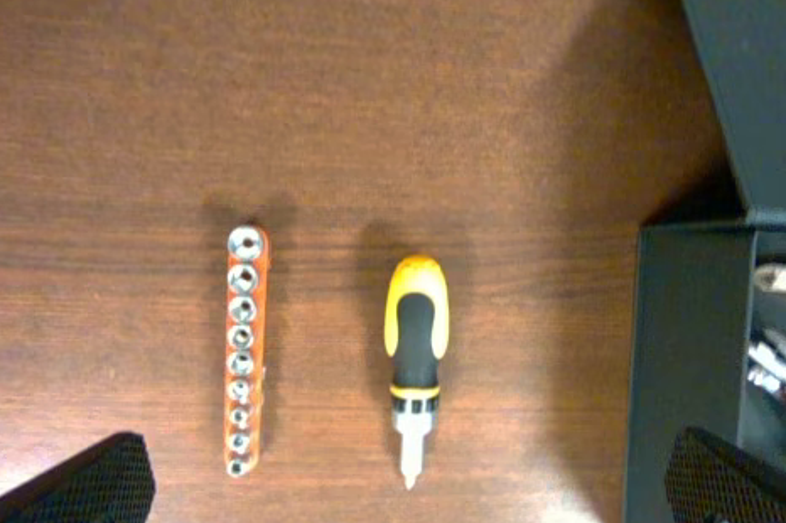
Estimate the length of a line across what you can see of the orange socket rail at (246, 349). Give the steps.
Physical size: about 11.7 cm
Edge pixels: (243, 475), (250, 227)
Size in pixels = sqrt((250 - 243)^2 + (475 - 227)^2) = 248 px
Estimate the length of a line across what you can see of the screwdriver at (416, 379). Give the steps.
Physical size: about 11.8 cm
Edge pixels: (416, 255), (416, 481)
Size in pixels = 481 - 255 = 226 px
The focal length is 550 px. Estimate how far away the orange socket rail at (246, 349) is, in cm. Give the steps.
Depth = focal length * physical size / size in pixels = 550 * 11.7 / 248 = 25.9 cm
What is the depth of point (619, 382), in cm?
30.1
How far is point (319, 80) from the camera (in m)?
0.273
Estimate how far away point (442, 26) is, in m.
0.279
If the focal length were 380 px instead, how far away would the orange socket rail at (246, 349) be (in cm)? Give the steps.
Depth = focal length * physical size / size in pixels = 380 * 11.7 / 248 = 17.9 cm
